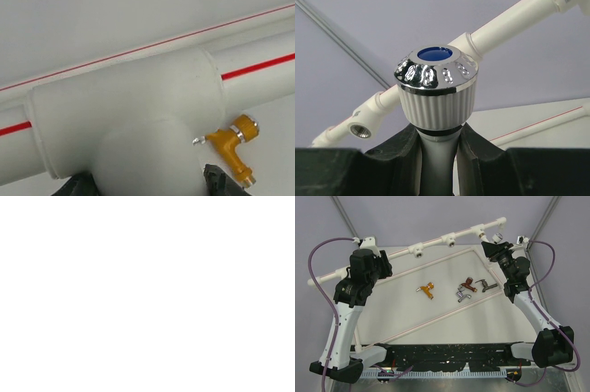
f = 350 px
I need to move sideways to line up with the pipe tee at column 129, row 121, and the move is 6 mm to the left.
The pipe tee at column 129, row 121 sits 108 mm from the camera.
